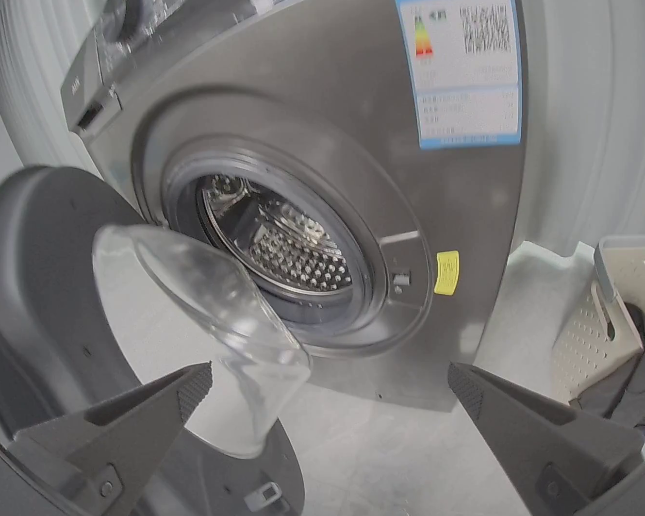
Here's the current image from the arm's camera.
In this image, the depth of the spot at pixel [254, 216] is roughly 62.3 cm.
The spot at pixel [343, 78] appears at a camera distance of 13.8 cm.
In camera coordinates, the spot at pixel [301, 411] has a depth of 60.7 cm.
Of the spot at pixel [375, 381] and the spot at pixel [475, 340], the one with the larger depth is the spot at pixel [375, 381].
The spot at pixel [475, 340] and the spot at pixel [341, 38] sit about 32.2 cm from each other.
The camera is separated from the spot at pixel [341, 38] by 12.0 cm.
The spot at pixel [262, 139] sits 19.9 cm from the camera.
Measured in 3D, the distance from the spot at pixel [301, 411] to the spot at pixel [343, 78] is 70.2 cm.
